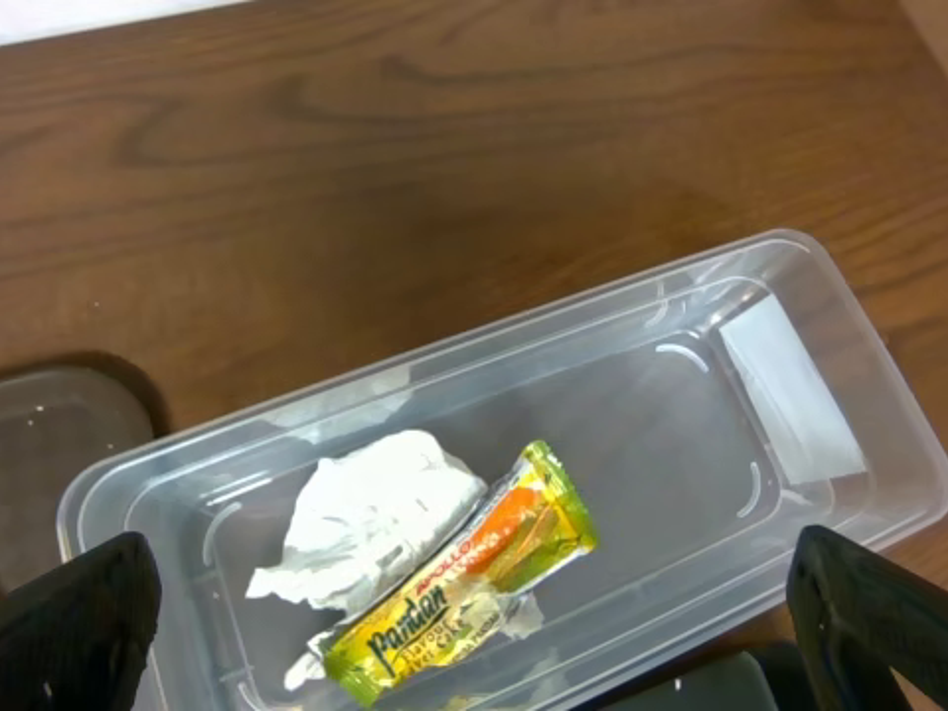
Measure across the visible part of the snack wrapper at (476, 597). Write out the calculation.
True span ≈ 4.2 cm
Edges: (434, 556), (502, 623)
Span in pixels = √((502 − 434)² + (623 − 556)²) = 95 px
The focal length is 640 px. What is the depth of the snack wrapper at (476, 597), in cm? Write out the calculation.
Distance = focal length × true span ÷ span in pixels = 640 × 4.2 ÷ 95 = 28.3 cm
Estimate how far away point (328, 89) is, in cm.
39.2
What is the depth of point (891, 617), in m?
0.069
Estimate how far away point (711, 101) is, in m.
0.418
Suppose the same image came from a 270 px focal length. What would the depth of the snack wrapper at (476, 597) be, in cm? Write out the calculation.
Distance = focal length × true span ÷ span in pixels = 270 × 4.2 ÷ 95 = 11.9 cm
